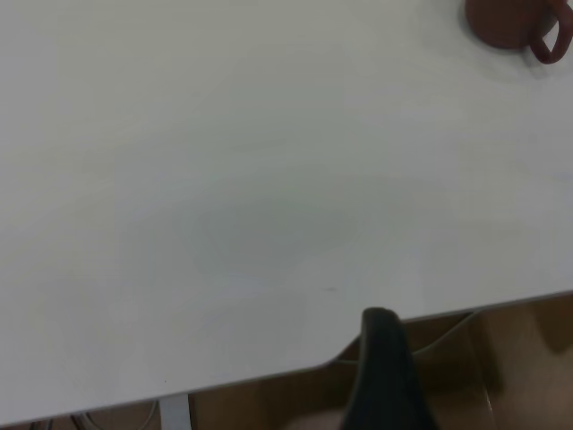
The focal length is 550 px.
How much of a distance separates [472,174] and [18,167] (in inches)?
17.10

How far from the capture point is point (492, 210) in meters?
0.51

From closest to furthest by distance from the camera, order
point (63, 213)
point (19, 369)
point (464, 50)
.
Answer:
point (19, 369)
point (63, 213)
point (464, 50)

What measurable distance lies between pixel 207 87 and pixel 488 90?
283 millimetres

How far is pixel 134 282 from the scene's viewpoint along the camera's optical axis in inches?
19.30

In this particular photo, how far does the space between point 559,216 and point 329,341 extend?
0.24 metres

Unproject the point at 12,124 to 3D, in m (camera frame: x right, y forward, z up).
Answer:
(-0.278, 0.551, 0.097)

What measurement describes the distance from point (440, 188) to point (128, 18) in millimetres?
375

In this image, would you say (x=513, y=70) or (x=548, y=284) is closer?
(x=548, y=284)

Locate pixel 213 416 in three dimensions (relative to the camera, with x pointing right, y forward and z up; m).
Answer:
(-0.193, 1.347, -0.475)

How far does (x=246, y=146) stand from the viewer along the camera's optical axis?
21.14 inches

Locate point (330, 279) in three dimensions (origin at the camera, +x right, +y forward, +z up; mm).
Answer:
(34, 487, -52)

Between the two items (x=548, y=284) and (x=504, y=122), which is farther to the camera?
(x=504, y=122)

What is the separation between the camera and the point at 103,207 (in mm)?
517

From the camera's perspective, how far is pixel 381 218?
0.51m

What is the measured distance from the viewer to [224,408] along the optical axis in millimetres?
1350

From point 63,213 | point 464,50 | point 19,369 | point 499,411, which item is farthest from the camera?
point 499,411

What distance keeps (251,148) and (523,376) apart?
114.8 cm

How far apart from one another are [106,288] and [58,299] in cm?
4.2

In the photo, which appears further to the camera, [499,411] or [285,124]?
[499,411]

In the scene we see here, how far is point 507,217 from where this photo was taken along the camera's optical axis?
505 mm

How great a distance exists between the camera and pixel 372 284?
1.591 ft

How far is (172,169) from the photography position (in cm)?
53.0
